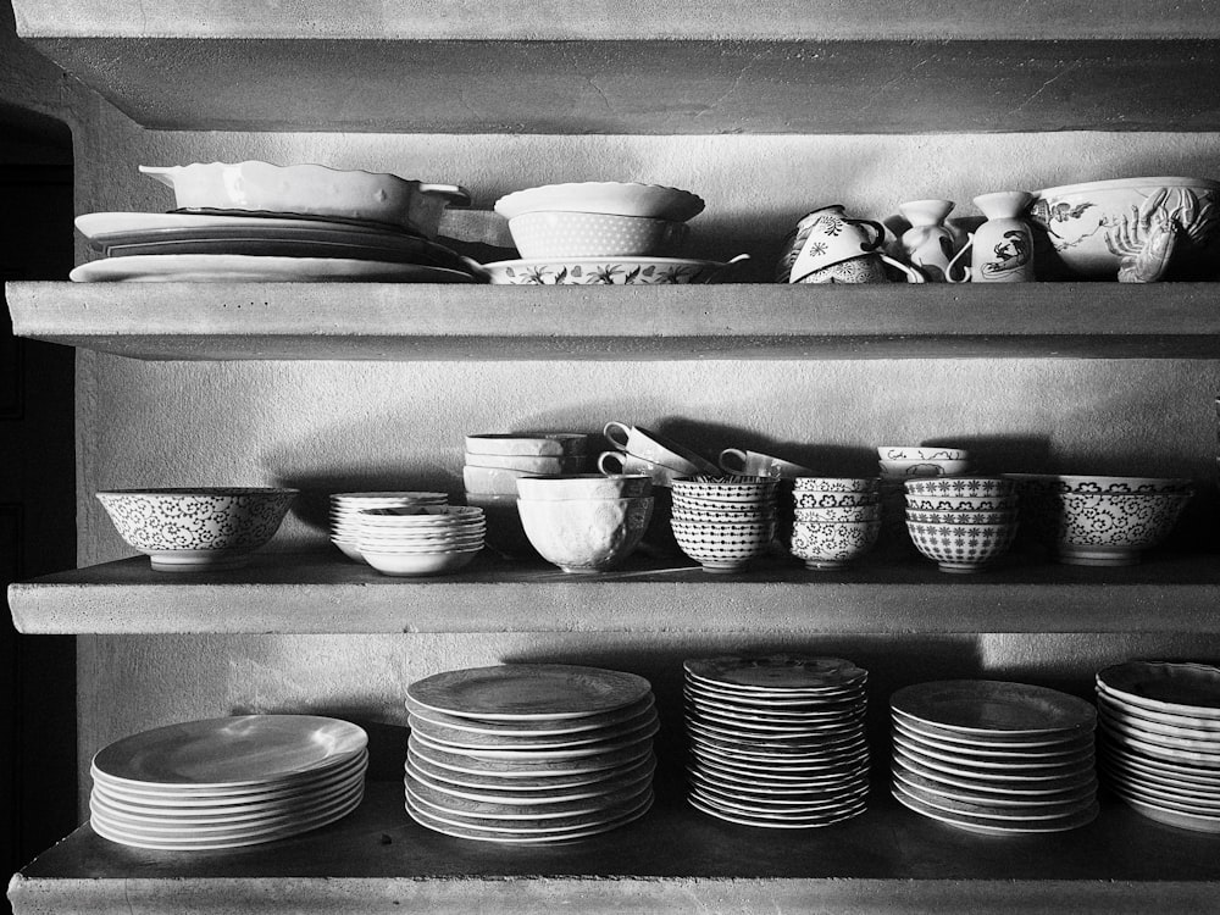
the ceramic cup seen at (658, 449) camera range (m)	1.55
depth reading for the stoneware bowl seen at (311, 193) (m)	1.42
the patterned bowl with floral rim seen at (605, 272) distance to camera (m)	1.44
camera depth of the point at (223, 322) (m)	1.37
